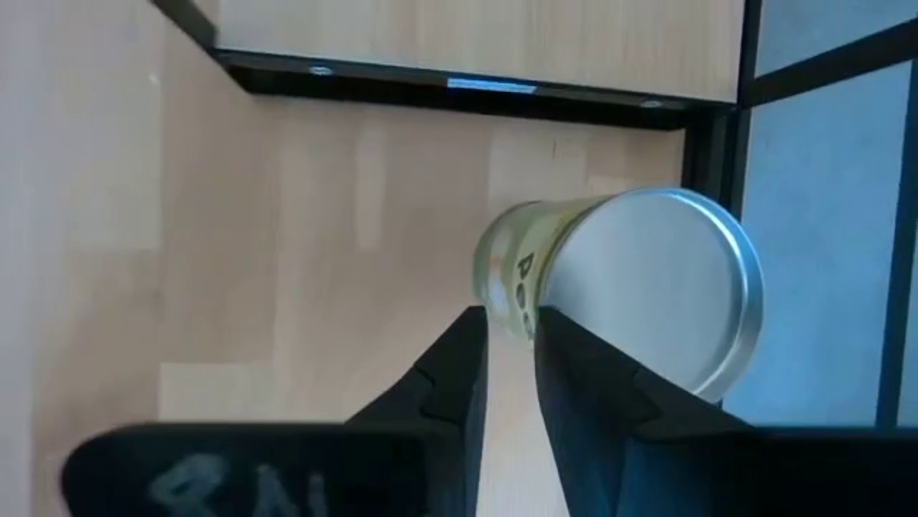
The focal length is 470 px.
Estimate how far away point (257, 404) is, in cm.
20.8
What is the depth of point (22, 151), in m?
0.188
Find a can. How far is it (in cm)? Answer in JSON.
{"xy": [636, 259], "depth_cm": 12.7}
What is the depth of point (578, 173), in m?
0.224
